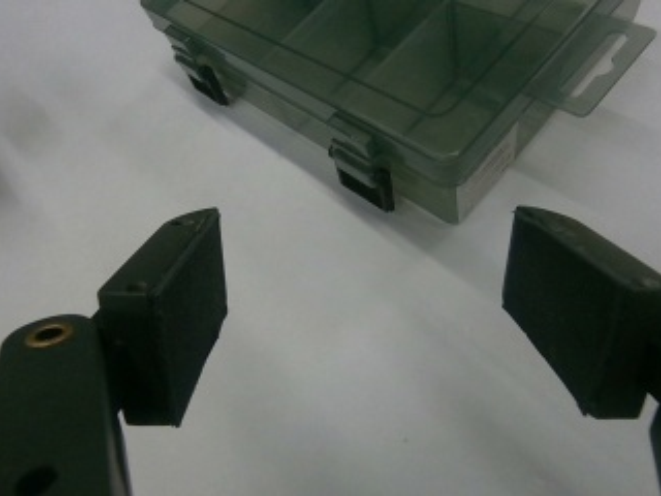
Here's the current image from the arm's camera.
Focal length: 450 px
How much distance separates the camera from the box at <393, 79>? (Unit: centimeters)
Around 15.9 cm

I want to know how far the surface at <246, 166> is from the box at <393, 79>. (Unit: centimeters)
Around 9.1 cm

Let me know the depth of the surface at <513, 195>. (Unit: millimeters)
Around 173 mm

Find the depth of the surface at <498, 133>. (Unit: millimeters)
Around 144 mm

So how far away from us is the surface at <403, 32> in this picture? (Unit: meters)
Around 0.206 m

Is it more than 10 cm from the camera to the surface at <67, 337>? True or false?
False

